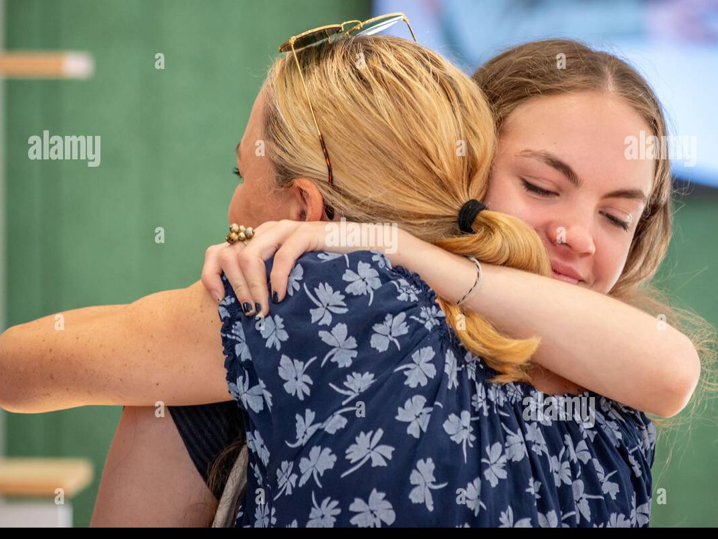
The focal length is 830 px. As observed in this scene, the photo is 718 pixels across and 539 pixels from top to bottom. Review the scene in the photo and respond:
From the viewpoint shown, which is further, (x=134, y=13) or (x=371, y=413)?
(x=134, y=13)

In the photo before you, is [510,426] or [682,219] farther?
[682,219]

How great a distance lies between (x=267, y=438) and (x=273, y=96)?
0.43 m

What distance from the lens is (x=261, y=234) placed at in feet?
2.73

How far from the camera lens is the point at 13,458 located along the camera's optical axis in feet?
9.18

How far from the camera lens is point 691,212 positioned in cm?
284

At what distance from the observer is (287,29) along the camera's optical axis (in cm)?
282

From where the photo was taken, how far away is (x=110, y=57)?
2.81m

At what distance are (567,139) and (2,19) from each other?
2338mm

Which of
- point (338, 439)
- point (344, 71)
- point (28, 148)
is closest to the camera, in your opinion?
point (338, 439)

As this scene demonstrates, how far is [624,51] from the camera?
2.65 m

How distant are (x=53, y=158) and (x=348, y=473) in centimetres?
241

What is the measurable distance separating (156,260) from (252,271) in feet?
6.97

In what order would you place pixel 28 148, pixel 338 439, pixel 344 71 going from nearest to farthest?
pixel 338 439 → pixel 344 71 → pixel 28 148

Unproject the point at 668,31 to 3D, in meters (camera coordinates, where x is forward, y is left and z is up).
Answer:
(2.71, -1.02, 0.78)

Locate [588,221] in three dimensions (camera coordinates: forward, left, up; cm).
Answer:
(110, -30, 6)

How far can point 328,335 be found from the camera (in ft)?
2.54

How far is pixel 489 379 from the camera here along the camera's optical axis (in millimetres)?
844

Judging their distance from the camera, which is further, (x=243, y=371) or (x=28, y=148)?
(x=28, y=148)

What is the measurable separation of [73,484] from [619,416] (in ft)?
7.33

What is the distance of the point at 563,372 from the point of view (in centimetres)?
90

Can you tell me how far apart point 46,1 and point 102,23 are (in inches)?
7.9

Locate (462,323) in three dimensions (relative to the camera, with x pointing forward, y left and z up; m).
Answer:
(0.86, -0.11, -0.06)
